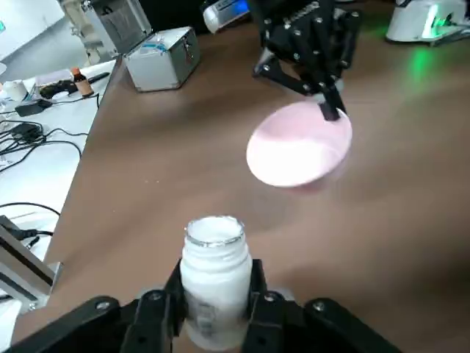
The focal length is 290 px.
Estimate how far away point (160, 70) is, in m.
0.88
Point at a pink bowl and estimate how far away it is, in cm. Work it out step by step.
Position in the image: (296, 147)
Opposite edges: (247, 144), (349, 144)
Size in pixels = 349 − 247 = 102 px
True size ≈ 11.8 cm
Distance = focal length × true size / size in pixels = 290 × 11.8 / 102 = 33.5 cm
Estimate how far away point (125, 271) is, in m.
0.42
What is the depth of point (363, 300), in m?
0.33
